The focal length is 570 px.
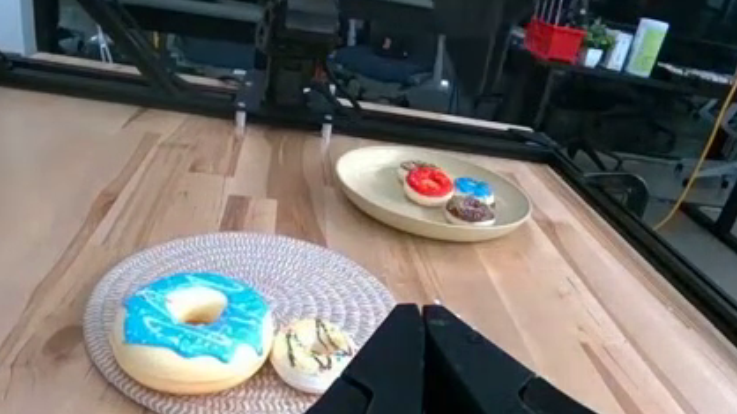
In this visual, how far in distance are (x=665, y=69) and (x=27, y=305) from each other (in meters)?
2.68

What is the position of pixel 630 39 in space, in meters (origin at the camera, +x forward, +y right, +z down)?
(2.341, 1.065, -0.679)

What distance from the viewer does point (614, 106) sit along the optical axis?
3.48 metres

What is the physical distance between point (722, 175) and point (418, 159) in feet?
11.39

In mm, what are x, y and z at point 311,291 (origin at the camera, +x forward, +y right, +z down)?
(401, -40, 60)

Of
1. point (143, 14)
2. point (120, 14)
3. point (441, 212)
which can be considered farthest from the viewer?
point (143, 14)

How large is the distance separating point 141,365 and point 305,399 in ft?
0.28

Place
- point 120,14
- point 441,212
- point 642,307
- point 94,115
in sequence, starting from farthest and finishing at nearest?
point 120,14, point 94,115, point 441,212, point 642,307

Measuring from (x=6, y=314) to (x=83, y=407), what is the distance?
0.09 m

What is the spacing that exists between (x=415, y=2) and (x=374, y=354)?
1222mm

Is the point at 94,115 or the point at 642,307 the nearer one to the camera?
the point at 642,307

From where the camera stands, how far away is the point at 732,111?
3101mm

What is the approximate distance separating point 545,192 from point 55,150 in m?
0.54

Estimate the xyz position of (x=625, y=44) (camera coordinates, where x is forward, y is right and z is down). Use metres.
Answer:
(2.336, 1.041, -0.656)

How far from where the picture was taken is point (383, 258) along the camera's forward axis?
0.47 m

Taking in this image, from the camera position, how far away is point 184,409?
11.38 inches

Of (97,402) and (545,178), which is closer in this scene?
(97,402)

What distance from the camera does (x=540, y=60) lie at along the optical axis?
230.2 cm

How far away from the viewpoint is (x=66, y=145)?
0.56 metres

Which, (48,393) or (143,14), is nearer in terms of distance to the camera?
(48,393)

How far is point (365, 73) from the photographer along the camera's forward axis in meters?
3.23

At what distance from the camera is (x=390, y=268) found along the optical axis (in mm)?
459

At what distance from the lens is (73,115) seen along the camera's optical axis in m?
0.64
